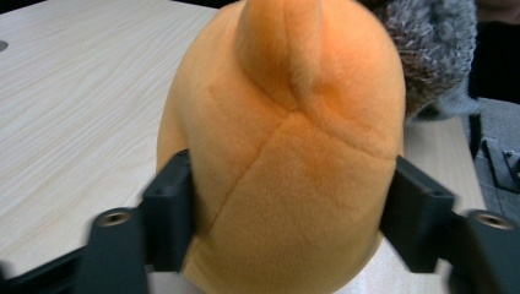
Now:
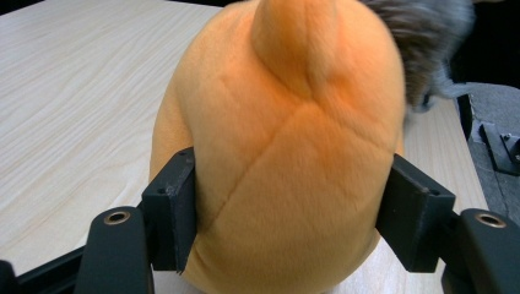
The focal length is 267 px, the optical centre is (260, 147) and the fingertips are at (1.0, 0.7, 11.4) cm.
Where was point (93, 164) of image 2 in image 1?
[107, 164]
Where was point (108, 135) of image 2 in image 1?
[121, 135]
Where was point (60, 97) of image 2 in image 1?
[74, 95]
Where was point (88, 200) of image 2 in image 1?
[101, 199]
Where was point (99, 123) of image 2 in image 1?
[113, 122]
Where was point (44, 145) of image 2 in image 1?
[58, 142]
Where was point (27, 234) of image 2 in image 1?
[41, 230]
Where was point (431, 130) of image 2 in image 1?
[437, 148]
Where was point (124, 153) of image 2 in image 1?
[136, 155]
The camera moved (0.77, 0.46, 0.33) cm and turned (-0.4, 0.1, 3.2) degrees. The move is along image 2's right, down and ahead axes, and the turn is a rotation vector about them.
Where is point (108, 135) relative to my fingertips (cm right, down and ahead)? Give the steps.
In image 1: (121, 135)
Lens distortion: small
With the camera's turn undone = (121, 135) rotated by (0.4, -0.1, -3.2) degrees = (120, 141)
Shift in x = 120 - 108 = 12 px
Pixels from centre = 120 - 260 = -140 px
Depth = (focal length * move right - pixels from centre * move ahead) / shift = (267 * 0.77 - (-140) * 0.33) / 12 = (205.59 - (-46.2)) / 12 = 251.79 / 12 = 21.0 cm
Right of the camera = (x - centre x) * depth / focal length = (108 - 260) * 21.0 / 267 = -12.0 cm
Down from the camera = (y - centre y) * depth / focal length = (135 - 147) * 21.0 / 267 = -0.9 cm
From the fingertips = (right, down, depth) - fingertips = (-12.0, -0.9, 21.0) - (1.0, 0.7, 11.4) = (-13.0, -1.6, 9.6) cm
Between the fingers? no
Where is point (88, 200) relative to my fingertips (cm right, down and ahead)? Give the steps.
In image 1: (101, 199)
Lens distortion: small
With the camera's turn undone = (101, 199) rotated by (0.4, -0.1, -3.2) degrees = (104, 206)
Shift in x = 104 - 88 = 16 px
Pixels from centre = 104 - 260 = -156 px
Depth = (focal length * move right - pixels from centre * move ahead) / shift = (267 * 0.77 - (-156) * 0.33) / 16 = (205.59 - (-51.48)) / 16 = 257.07 / 16 = 16.1 cm
Right of the camera = (x - centre x) * depth / focal length = (88 - 260) * 16.1 / 267 = -10.4 cm
Down from the camera = (y - centre y) * depth / focal length = (200 - 147) * 16.1 / 267 = 3.2 cm
From the fingertips = (right, down, depth) - fingertips = (-10.4, 3.2, 16.1) - (1.0, 0.7, 11.4) = (-11.4, 2.5, 4.7) cm
Between the fingers? no
